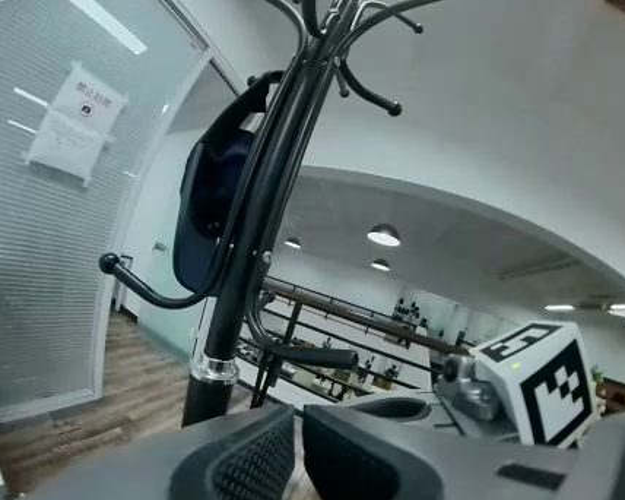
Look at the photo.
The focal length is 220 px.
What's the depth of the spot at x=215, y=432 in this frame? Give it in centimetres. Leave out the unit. 5.7
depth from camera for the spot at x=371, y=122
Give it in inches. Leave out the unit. 75.3
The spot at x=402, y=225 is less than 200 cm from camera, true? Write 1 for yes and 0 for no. 0
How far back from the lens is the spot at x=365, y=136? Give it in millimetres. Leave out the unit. 1898
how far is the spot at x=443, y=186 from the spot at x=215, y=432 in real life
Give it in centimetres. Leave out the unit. 200.5
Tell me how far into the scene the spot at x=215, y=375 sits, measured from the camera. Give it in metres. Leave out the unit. 0.177
